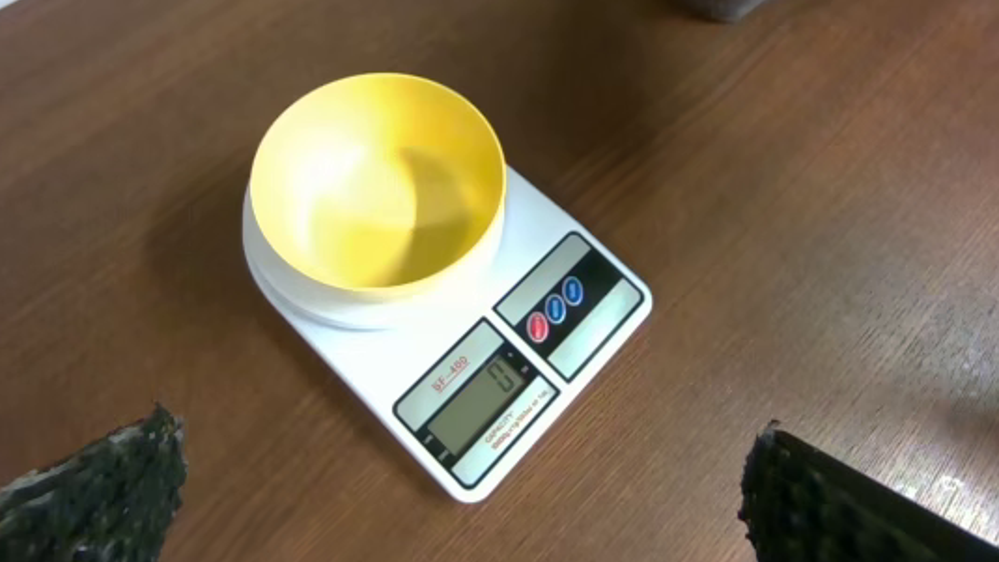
**Sideways, where's the pale yellow bowl seen at x=379, y=167 compared to the fingertips in cm? Just the number. Count left as positive.**
5.1

**How far forward, along the gripper's axis, is the white scale seen at x=465, y=376 from the tips of the jaws in cm? Just the number.**
17.7

**What advance is still needed to bring the fingertips level with the pale yellow bowl seen at x=379, y=167 in cm? Just the number.**
24.9

